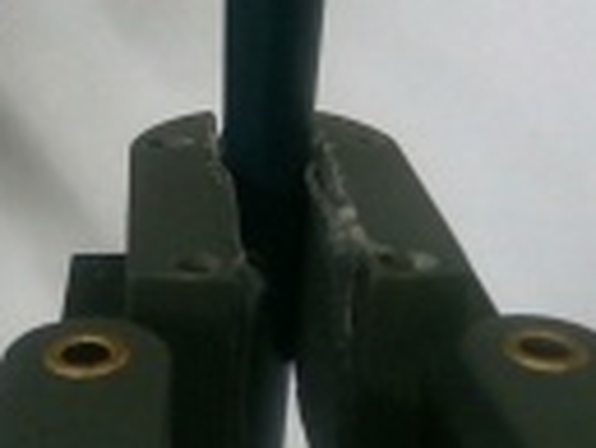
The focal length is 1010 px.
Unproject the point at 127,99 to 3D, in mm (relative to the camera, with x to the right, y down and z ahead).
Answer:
(-48, -35, 277)

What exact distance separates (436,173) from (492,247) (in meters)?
0.02

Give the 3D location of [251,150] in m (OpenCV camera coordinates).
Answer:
(-0.005, -0.007, 0.099)

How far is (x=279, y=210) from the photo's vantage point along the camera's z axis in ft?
0.33

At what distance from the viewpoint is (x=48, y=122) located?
0.923ft

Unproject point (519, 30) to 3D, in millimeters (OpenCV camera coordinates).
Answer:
(52, -47, 248)

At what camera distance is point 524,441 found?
0.07m

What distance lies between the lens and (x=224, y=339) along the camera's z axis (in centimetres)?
8.1

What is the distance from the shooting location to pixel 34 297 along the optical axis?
0.807 ft

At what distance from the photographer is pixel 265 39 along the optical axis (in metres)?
0.09

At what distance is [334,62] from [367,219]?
0.18 metres

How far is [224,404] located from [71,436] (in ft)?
0.07

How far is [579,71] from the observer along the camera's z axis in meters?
0.24

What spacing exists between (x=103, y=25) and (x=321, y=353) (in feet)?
0.74

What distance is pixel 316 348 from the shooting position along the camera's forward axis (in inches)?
3.70

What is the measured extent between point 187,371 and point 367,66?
0.606ft

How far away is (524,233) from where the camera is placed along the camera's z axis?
0.710 feet
